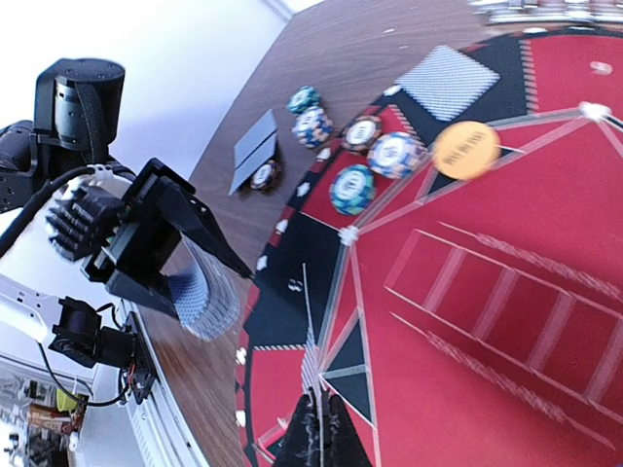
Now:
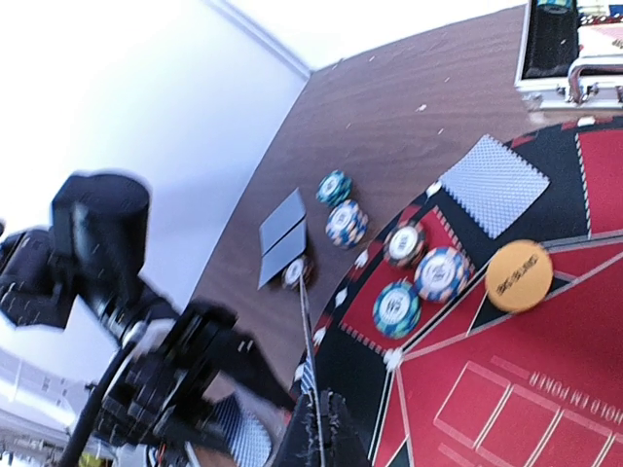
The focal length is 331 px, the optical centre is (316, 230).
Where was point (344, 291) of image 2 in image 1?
[306, 183]
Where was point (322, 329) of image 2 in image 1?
[285, 220]
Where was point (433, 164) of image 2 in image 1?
[393, 73]
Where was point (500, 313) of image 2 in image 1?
[449, 181]
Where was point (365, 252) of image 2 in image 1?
[327, 148]
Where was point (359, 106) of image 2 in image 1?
[333, 36]
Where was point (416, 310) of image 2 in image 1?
[370, 186]
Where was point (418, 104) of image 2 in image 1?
[385, 29]
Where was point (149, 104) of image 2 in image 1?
[135, 38]
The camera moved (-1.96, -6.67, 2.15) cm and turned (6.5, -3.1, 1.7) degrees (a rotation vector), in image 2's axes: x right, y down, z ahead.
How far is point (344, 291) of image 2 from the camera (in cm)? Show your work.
Match in image 1: (306, 183)
Lens distortion: small
Corrected for the turn = (306, 183) rotated by (-6.5, 3.1, -1.7) degrees = (323, 221)
Shift in y = 221 - 291 = -70 px
Pixels from centre = 221 - 230 = -9 px
Depth = (focal length * move down - pixels from centre * move ahead) / shift = (331 * (-6.67) - (-9) * 2.15) / (-70) = (-2207.77 - (-19.35)) / (-70) = -2188.42 / (-70) = 31.3 cm
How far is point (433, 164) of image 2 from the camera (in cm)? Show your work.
Match in image 1: (393, 73)
Lens distortion: too large to triangulate
Depth by eye ≈ 30.1 cm
